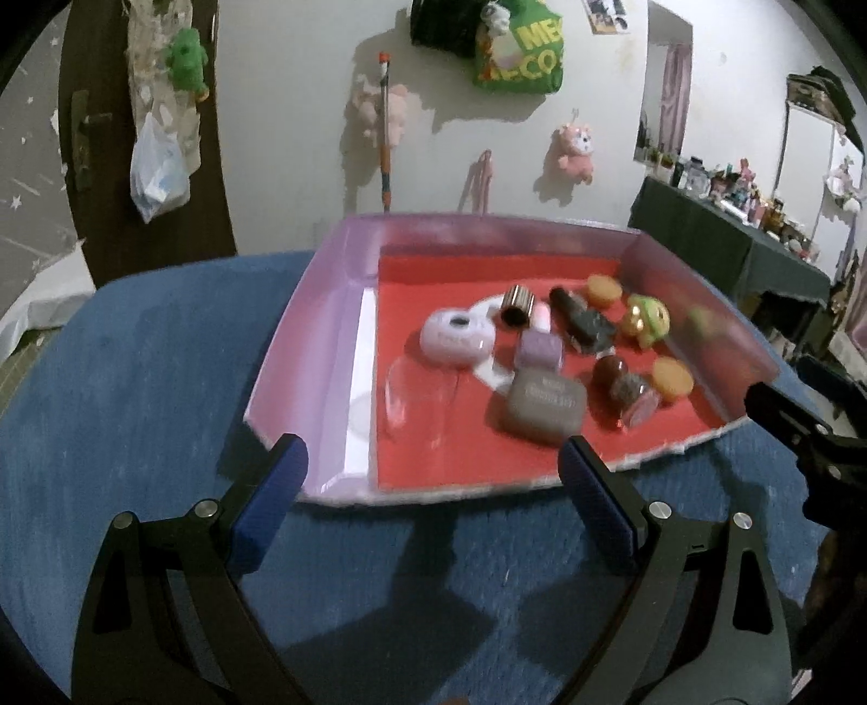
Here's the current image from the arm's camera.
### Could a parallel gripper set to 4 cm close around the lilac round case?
No.

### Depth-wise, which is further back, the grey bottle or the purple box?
The purple box.

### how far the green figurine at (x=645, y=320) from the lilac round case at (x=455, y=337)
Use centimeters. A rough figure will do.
Approx. 16 cm.

